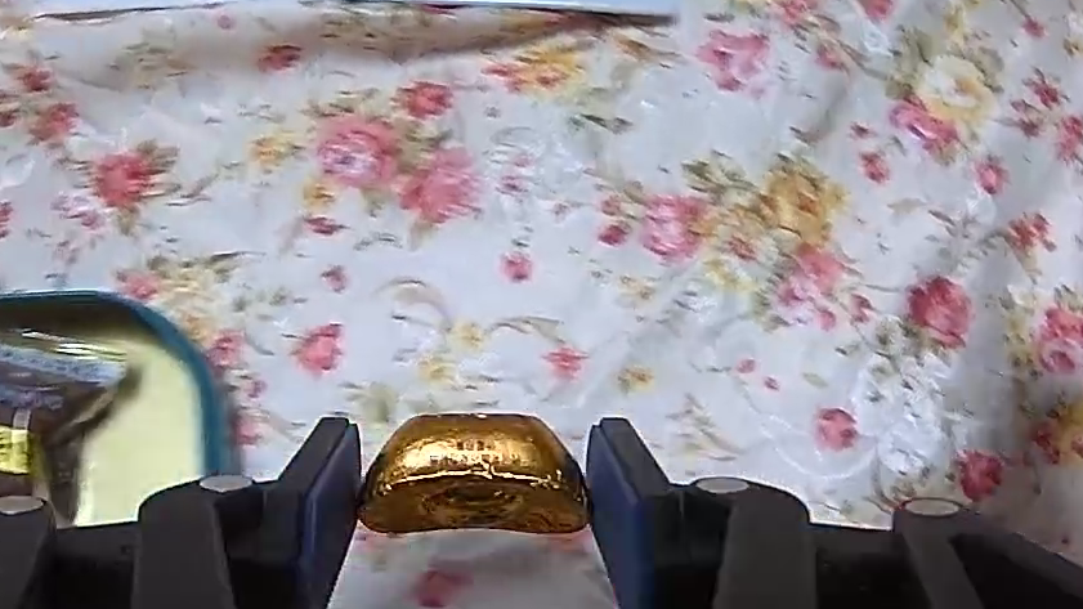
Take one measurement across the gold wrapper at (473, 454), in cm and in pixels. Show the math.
True span ≈ 1.7 cm
Endpoints: (473, 526), (474, 413)
Apparent span = √((474 − 473)² + (526 − 413)²) = 113 px
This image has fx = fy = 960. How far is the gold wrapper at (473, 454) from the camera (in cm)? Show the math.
Depth = focal length × true span / apparent span = 960 × 1.7 / 113 = 14.4 cm
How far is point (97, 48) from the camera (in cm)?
31.0
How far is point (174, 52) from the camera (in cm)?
31.6
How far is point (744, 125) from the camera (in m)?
0.32
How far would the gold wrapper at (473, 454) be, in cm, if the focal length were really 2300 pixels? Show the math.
Depth = focal length × true span / apparent span = 2300 × 1.7 / 113 = 34.6 cm
